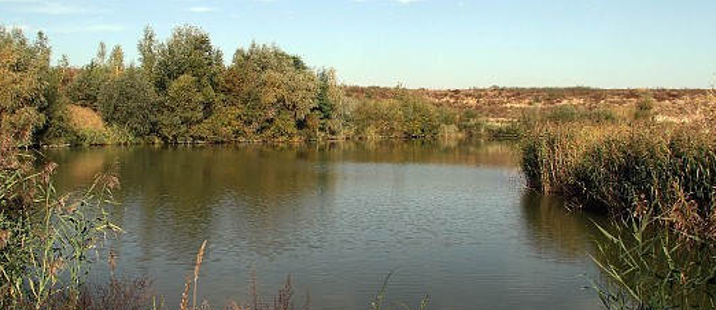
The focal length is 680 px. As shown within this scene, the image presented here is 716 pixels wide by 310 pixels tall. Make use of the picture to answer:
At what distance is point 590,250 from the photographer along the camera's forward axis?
1231 cm

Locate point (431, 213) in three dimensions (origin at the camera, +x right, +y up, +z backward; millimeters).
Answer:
(1771, -1414, -16506)

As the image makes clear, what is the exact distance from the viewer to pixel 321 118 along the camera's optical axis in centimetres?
5235

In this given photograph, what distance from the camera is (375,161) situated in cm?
3333

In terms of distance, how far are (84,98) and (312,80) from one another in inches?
654

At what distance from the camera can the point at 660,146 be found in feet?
43.6

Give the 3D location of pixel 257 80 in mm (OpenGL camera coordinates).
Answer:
(-7398, 5478, -49201)

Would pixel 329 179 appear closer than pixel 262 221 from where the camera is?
No

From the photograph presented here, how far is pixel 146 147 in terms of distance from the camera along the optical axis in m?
40.8

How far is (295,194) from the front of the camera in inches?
763

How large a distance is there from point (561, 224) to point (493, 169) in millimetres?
13728

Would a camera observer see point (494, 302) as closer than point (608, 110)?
Yes

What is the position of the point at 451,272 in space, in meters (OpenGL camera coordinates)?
(1.45, -1.81, -10.54)

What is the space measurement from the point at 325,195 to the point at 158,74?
1293 inches

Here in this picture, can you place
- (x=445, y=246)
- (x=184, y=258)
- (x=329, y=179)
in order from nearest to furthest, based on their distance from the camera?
(x=184, y=258) < (x=445, y=246) < (x=329, y=179)

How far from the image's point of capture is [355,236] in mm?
13240

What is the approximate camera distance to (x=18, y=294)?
5934 mm

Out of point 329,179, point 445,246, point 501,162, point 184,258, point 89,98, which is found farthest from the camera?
point 89,98

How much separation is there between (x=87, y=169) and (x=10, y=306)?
2054 cm

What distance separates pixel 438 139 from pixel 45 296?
176 feet

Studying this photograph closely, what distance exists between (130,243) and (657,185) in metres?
9.43

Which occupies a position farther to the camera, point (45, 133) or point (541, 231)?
point (45, 133)

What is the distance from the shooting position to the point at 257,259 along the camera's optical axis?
35.3 ft
